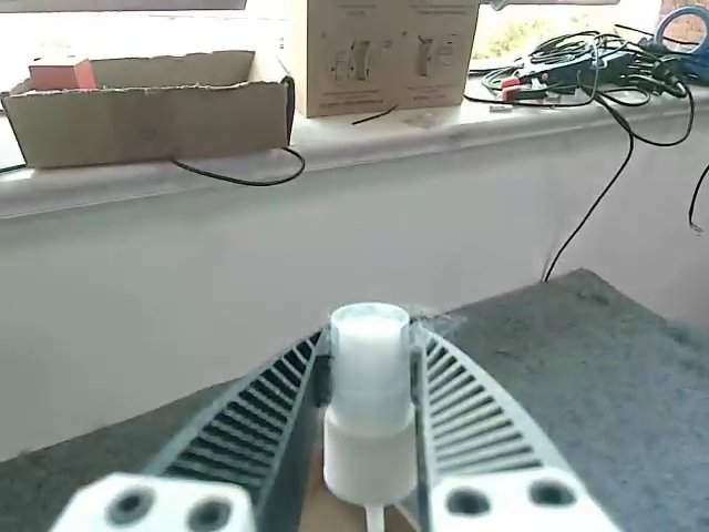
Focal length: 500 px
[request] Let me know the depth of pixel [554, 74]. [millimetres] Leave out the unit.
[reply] 565
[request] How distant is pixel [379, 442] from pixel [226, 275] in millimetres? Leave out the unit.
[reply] 375
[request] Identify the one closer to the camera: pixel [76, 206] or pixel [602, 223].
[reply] pixel [76, 206]
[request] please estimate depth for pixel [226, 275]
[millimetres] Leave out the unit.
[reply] 485
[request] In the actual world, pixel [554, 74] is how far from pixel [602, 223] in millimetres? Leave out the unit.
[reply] 245
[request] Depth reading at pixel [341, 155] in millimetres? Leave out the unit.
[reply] 447
